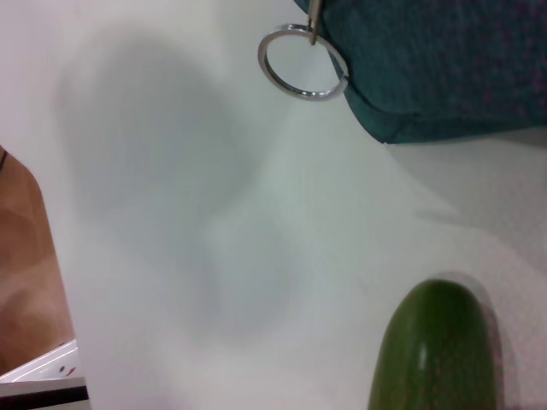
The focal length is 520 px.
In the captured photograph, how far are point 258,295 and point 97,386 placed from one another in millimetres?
97

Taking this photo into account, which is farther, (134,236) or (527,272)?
(134,236)

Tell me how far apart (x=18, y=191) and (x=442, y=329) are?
1.354 metres

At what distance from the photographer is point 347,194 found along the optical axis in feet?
0.828

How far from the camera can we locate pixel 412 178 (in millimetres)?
244

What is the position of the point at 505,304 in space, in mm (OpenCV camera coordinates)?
(95, 41, 220)

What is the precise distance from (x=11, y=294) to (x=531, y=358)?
1311 mm

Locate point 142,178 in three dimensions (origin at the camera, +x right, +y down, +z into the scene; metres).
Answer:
(-0.076, -0.016, 0.288)

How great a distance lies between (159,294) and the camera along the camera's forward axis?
27.1 centimetres

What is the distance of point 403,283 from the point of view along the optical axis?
0.236m

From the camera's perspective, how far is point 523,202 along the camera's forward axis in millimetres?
226

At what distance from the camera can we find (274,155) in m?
0.269

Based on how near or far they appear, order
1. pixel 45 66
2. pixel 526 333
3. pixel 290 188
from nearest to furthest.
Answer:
1. pixel 526 333
2. pixel 290 188
3. pixel 45 66

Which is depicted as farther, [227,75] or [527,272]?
[227,75]

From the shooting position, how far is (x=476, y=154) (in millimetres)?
236

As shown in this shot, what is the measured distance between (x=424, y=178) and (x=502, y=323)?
0.234 feet

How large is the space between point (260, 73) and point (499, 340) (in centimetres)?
17.6

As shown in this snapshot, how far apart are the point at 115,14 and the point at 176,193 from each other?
0.125m

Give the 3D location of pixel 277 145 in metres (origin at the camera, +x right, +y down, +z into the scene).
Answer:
(-0.001, -0.032, 0.270)

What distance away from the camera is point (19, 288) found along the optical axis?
4.165ft

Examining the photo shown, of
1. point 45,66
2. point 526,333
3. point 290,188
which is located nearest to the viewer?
point 526,333

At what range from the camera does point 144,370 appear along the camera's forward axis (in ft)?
0.864
